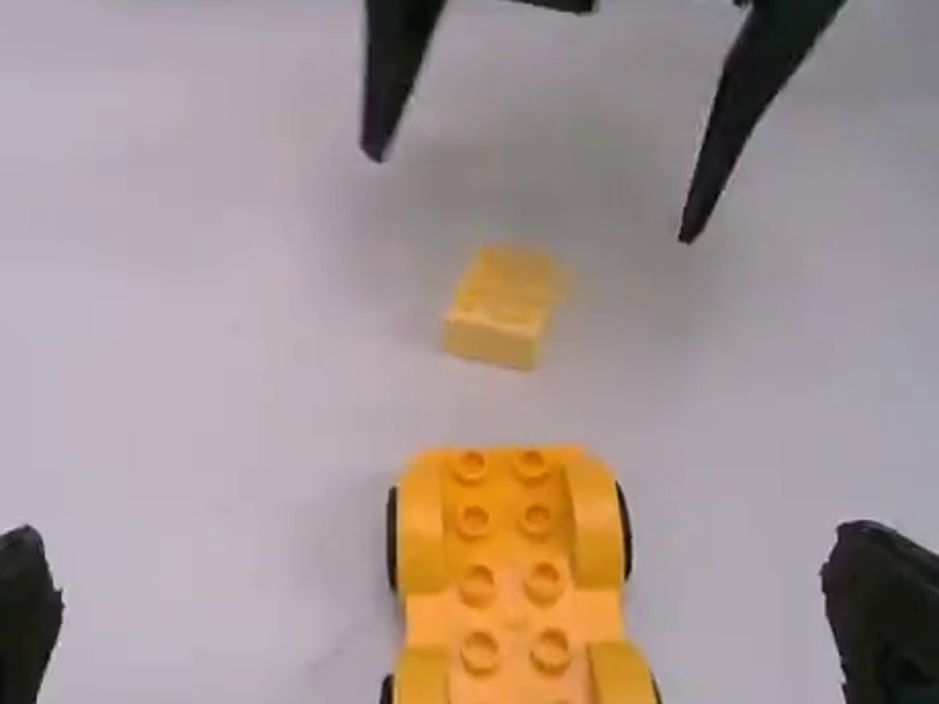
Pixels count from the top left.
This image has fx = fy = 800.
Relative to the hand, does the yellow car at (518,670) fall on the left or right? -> It's right for the yellow car at (518,670).
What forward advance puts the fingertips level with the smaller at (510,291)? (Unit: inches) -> 6.7 inches or so.
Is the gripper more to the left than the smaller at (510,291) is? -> yes
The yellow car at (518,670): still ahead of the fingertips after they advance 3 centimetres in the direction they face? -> yes
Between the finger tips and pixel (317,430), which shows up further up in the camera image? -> Pixel (317,430) is further up in the camera image.
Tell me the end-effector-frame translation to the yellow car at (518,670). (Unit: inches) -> It's 0.7 inches to the right, 3.4 inches down and 2.1 inches forward in the gripper's frame.
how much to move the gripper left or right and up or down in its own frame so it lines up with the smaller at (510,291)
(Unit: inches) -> To line the gripper up with the smaller at (510,291) in its own frame, it should move 0.9 inches to the right and 2.0 inches down.
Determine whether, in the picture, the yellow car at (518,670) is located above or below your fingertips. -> In the picture, the yellow car at (518,670) is below the fingertips.
